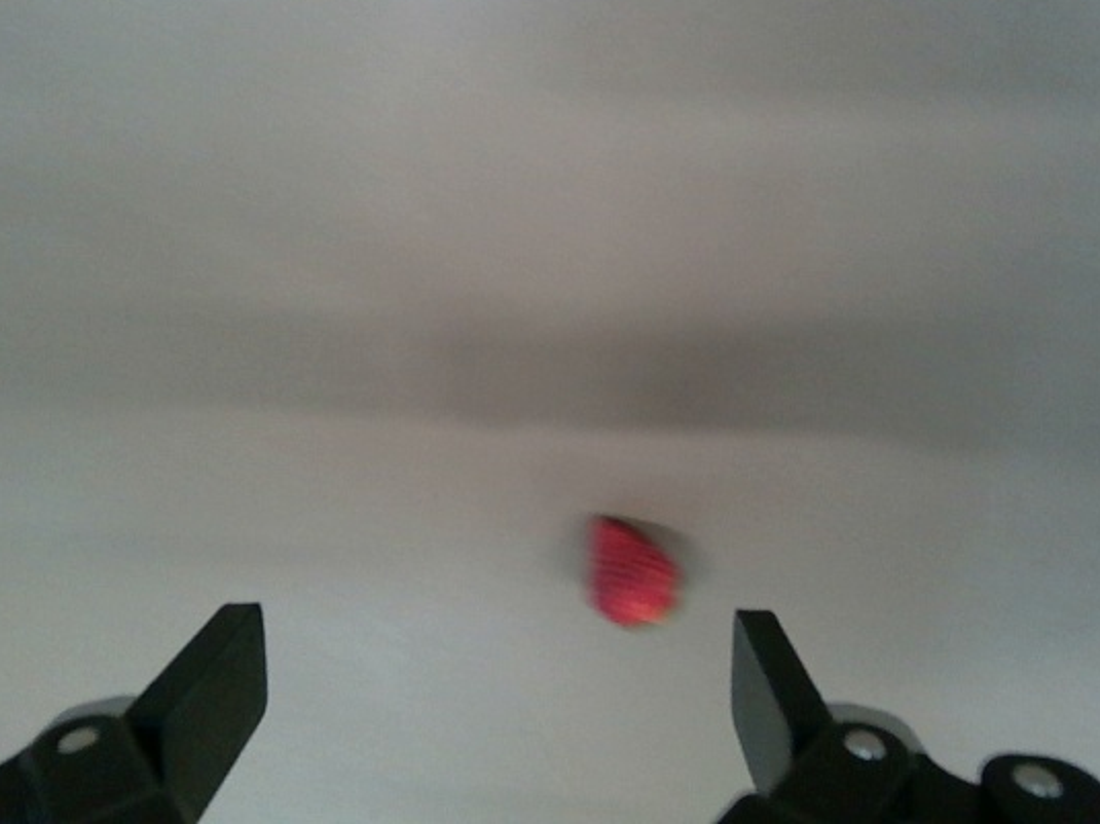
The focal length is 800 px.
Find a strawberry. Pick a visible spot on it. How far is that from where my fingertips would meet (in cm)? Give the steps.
Where the fingertips would meet: at (505, 623), depth ≈ 16.4 cm
Strawberry: at (632, 576), depth ≈ 26.3 cm
Forward = object depth - fingertip depth = 26.3 - 16.4 = 9.9 cm
Right of the fingertips ≈ 3.5 cm
Down from the fingertips ≈ 2.1 cm
Total distance = sqrt(forward^2 + right^2 + down^2) = sqrt(9.9^2 + 3.5^2 + 2.1^2) = 10.7 cm
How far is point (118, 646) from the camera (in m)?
0.345
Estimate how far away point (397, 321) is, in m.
0.256
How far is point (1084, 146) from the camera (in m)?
0.209
